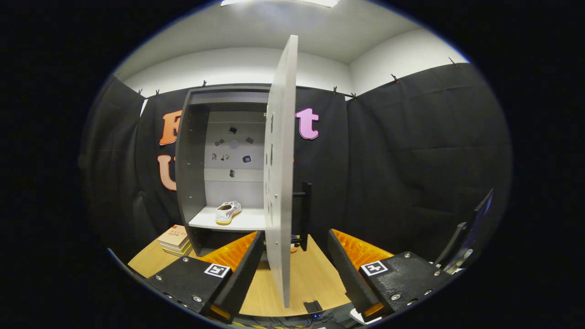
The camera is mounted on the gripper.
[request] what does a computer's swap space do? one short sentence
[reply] It uses disk storage to hold memory pages when RAM runs low.
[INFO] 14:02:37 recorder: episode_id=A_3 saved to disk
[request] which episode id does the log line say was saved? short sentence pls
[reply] The saved episode id is A_3.
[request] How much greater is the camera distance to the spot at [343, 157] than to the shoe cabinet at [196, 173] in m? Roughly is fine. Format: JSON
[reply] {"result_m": 0.54}
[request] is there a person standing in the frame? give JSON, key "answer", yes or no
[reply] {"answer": "no"}
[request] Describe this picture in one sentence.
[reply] A fisheye view past two gripper fingers shows a grey cabinet with its door open and a shoe inside, standing on a wooden table in front of black curtains with colourful letters.
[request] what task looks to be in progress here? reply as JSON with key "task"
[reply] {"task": "opening or closing a cabinet with a shoe inside, or handling the shoe"}
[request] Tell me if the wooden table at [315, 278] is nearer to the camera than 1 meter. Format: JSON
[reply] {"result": true}
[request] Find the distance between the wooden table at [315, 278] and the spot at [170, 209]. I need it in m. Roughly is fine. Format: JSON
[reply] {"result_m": 1.15}
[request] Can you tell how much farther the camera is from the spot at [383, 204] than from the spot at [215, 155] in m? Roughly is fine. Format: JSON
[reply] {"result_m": 0.15}
